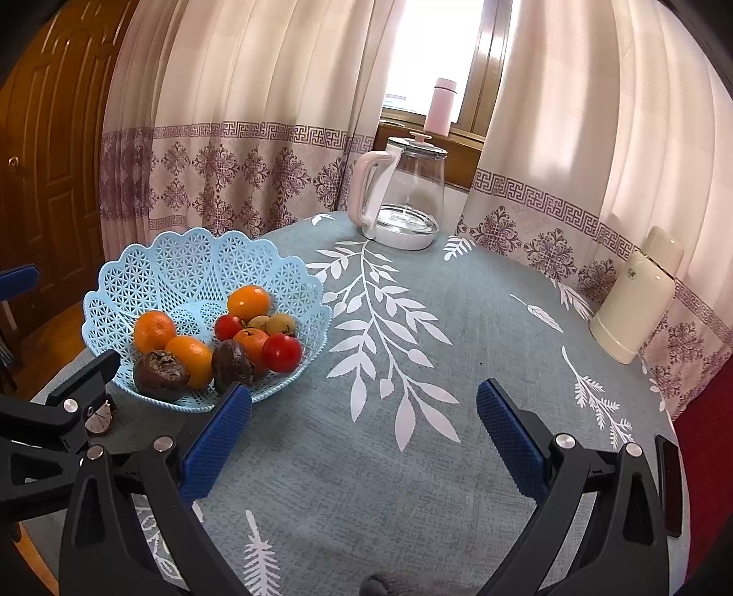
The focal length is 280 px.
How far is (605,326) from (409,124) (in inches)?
27.31

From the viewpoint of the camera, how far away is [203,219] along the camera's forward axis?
911 mm

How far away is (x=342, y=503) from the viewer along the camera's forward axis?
147 mm

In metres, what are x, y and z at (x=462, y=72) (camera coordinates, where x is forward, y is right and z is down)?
(0.586, 0.291, -0.676)

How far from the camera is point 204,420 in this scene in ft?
0.25

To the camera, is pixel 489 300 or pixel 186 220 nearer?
pixel 489 300

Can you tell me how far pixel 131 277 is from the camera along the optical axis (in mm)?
204

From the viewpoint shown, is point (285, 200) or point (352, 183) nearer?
point (352, 183)

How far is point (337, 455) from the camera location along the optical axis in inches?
6.96

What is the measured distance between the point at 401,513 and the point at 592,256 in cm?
69.8

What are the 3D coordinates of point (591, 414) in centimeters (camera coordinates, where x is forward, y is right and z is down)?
(23.7, 27.3, 13.4)

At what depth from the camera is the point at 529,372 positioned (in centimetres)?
28.4

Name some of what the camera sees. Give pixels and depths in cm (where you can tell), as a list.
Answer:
- round table (458, 367): 27.6 cm
- pale blue lattice basket (193, 262): 26.4 cm
- glass kettle (406, 197)

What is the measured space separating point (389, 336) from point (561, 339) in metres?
0.28

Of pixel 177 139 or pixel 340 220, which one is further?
pixel 177 139

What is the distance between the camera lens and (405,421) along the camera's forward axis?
213mm

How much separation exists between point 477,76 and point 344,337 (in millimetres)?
817

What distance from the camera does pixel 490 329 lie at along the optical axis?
1.112 feet
